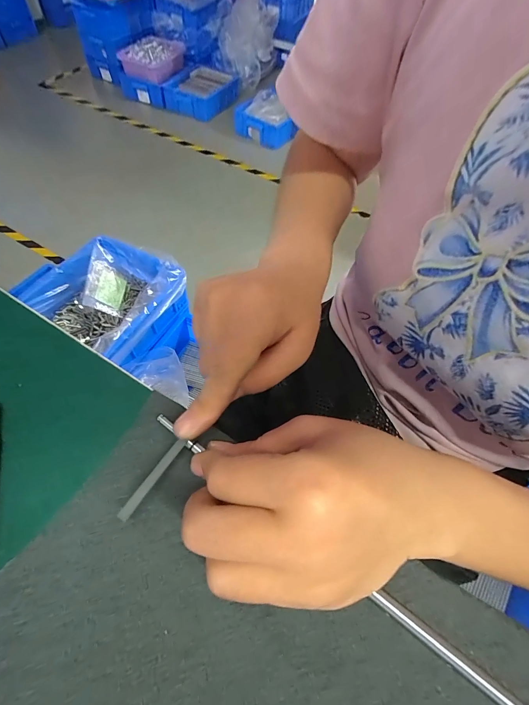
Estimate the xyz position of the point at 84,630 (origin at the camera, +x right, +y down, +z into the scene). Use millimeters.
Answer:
(-79, 123, 110)

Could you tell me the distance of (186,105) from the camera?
1858mm

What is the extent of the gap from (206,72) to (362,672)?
249.6 centimetres

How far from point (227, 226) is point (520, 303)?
1.874 m

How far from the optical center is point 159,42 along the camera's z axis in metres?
1.873

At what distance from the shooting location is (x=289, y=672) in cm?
11.3

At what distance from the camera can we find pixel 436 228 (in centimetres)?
19.1

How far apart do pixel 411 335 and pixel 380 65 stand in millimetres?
154

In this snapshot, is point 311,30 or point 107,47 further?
point 107,47

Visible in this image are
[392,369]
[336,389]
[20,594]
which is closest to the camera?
[20,594]

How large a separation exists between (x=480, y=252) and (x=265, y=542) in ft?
0.595

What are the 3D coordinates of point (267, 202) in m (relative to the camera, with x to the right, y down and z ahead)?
(-0.004, -0.780, 1.894)

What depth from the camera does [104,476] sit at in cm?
14.9

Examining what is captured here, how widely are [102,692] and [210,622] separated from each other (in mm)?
49

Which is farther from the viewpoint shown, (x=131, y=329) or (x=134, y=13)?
(x=134, y=13)

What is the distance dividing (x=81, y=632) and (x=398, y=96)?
319 mm

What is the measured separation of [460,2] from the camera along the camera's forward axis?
17.0cm

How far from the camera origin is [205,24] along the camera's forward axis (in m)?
1.953

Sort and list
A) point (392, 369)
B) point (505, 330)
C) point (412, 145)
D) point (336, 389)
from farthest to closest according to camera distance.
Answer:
point (336, 389) → point (392, 369) → point (412, 145) → point (505, 330)

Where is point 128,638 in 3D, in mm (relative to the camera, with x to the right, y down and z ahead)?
(-60, 127, 112)

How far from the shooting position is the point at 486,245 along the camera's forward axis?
0.593ft

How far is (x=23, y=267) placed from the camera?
47.93 inches

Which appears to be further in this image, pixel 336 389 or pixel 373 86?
pixel 336 389
